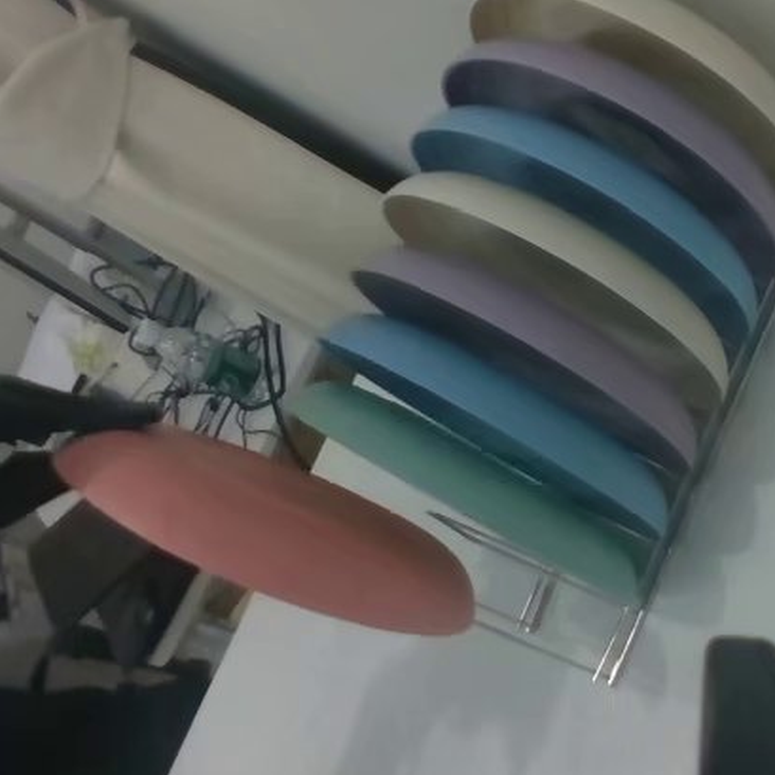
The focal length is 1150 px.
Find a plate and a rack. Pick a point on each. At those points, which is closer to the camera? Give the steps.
Plate: pixel (523, 152), depth ≈ 48.0 cm
Rack: pixel (552, 592), depth ≈ 67.0 cm
Comparison: 48.0 < 67.0
Answer: plate
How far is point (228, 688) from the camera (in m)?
0.961
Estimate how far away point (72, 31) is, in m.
0.909
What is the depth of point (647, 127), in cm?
49.2
